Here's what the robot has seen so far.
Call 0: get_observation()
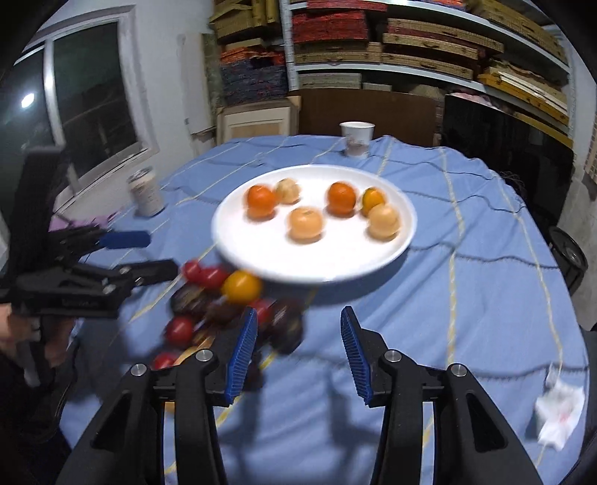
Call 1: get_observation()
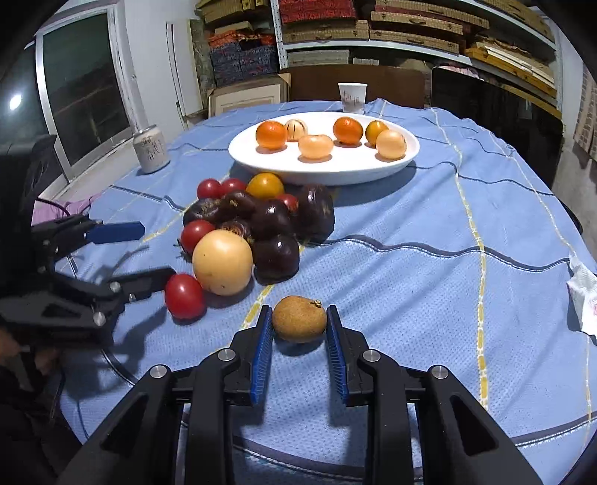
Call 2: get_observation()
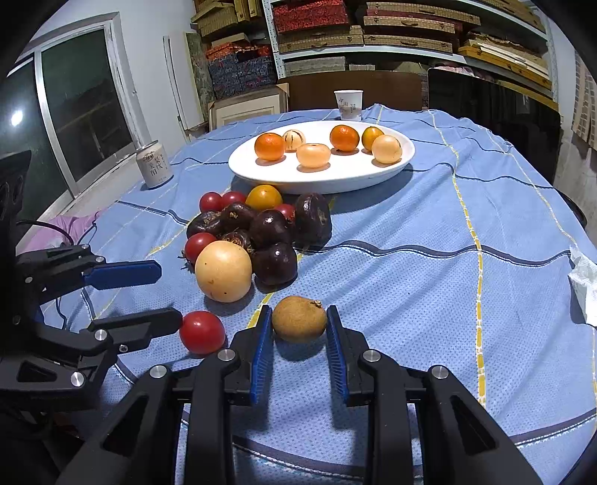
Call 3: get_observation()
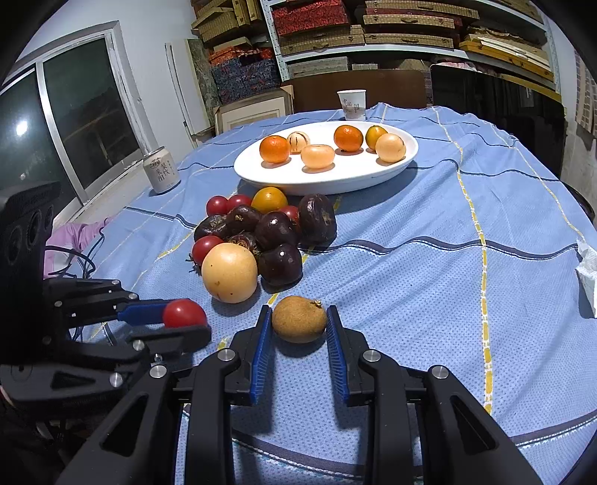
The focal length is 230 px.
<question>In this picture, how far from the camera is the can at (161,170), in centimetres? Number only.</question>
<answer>38</answer>
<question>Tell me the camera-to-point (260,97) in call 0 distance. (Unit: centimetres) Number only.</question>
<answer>136</answer>
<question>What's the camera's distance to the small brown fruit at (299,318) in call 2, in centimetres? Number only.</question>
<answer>11</answer>
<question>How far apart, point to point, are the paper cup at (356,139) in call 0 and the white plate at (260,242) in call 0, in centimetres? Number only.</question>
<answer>36</answer>
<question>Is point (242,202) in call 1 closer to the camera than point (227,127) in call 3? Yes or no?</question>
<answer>yes</answer>
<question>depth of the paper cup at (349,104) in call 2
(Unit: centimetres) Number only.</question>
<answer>47</answer>
